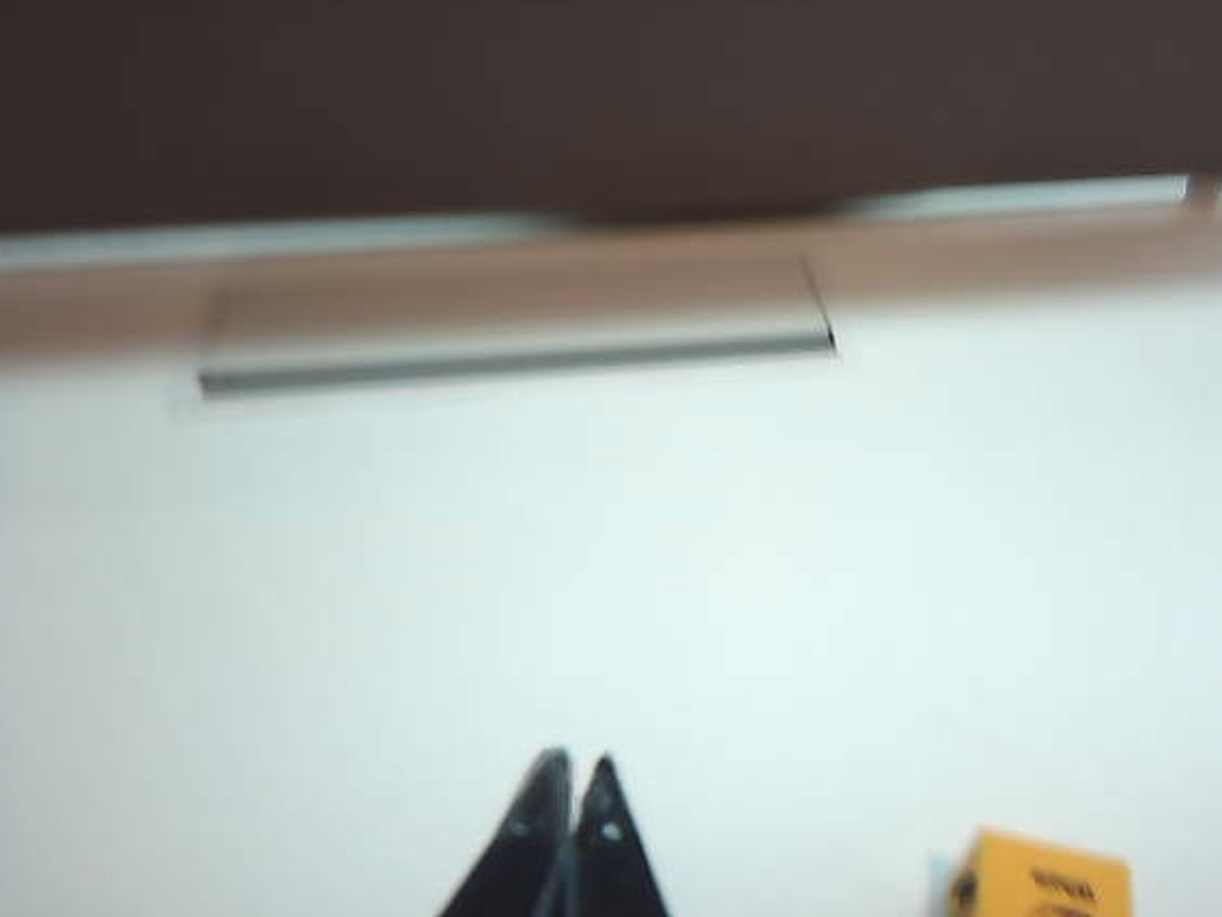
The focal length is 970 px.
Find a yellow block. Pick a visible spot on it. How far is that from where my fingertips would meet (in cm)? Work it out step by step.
Where the fingertips would meet: at (578, 794), depth ≈ 9.5 cm
Yellow block: at (1012, 875), depth ≈ 33.1 cm
Forward = object depth − fingertip depth = 33.1 − 9.5 = 23.6 cm
Right of the fingertips ≈ 12.3 cm
Down from the fingertips ≈ 12.1 cm
Straight-line distance = √(forward² + right² + down²) = √(23.6² + 12.3² + 12.1²) = 29.2 cm
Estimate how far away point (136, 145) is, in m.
0.587
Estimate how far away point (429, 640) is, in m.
0.447
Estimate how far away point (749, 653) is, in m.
0.447
